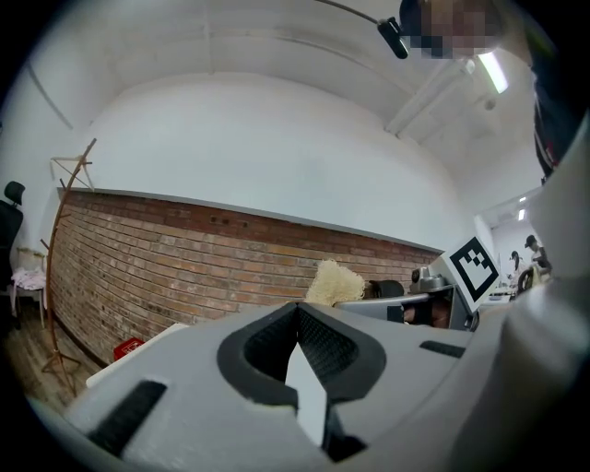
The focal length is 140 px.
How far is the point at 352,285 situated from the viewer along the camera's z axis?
0.528 ft

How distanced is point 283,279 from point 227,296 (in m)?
0.327

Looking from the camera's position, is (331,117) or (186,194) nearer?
(186,194)

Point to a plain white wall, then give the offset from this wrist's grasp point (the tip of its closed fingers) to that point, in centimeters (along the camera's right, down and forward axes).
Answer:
[258, 138], offset (-24.8, -68.5, 68.2)

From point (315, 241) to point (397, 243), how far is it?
0.795m

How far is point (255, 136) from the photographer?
2.595 feet

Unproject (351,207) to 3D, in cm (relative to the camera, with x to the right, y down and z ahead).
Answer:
(35.8, -17.2, 83.9)

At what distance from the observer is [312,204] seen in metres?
0.771

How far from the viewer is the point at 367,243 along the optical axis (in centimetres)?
97.6

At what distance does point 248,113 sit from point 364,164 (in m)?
0.991

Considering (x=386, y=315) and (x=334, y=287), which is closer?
(x=386, y=315)

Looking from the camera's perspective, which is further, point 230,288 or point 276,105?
point 276,105

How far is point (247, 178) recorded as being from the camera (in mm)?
710

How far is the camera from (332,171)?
872 millimetres

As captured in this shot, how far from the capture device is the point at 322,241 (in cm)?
88.8

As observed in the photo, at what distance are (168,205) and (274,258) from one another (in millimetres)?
767

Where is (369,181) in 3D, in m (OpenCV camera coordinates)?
(0.562, -0.409, 0.948)

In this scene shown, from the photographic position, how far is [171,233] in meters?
0.670
